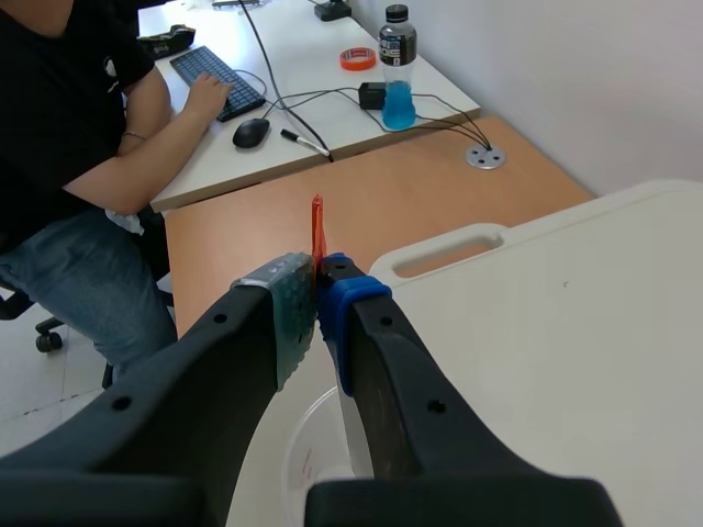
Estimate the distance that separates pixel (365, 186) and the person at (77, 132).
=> 51 cm
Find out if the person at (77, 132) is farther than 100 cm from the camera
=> no
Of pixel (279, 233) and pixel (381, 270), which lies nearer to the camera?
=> pixel (381, 270)
